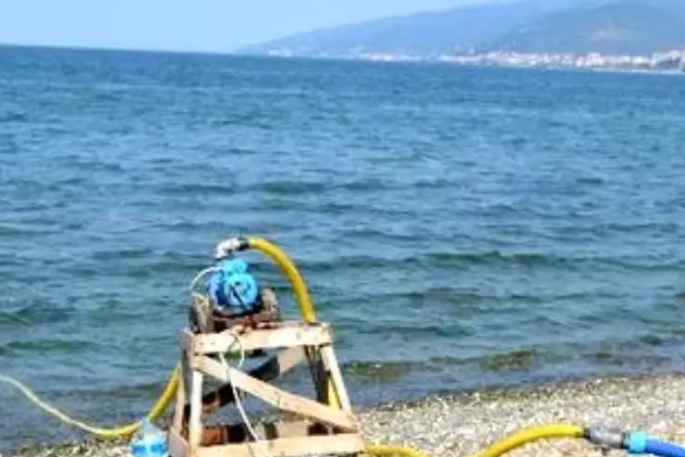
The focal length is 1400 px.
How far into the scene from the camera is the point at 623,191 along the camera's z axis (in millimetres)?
37690

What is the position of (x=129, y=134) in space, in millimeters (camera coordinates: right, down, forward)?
(-7887, -3479, 51780)

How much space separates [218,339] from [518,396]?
19.0 ft

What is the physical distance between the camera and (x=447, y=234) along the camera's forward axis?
26976mm

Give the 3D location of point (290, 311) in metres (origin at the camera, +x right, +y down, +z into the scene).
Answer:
(-0.71, 1.14, 19.32)

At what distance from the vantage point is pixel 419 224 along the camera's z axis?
2832 cm

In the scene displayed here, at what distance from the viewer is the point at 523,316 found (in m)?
19.9

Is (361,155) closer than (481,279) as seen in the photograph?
No

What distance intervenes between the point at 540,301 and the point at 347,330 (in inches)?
160

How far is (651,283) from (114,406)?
11.2 metres

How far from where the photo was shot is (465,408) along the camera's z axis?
48.2 ft

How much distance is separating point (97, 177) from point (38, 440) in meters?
22.6

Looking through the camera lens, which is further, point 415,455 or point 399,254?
point 399,254

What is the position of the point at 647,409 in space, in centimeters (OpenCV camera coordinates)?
(303, 179, 1406)

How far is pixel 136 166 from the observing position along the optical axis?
38.7 meters

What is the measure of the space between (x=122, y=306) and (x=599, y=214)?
15.8 meters

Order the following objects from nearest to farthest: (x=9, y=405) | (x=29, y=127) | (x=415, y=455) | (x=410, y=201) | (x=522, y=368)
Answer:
(x=415, y=455) < (x=9, y=405) < (x=522, y=368) < (x=410, y=201) < (x=29, y=127)

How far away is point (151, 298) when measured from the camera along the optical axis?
19748 mm

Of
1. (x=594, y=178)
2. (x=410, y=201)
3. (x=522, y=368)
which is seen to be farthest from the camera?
(x=594, y=178)

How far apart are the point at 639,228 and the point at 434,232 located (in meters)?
5.37

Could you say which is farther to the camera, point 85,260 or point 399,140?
point 399,140

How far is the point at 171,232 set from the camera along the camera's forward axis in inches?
1021

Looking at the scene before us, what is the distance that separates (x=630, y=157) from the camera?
2027 inches
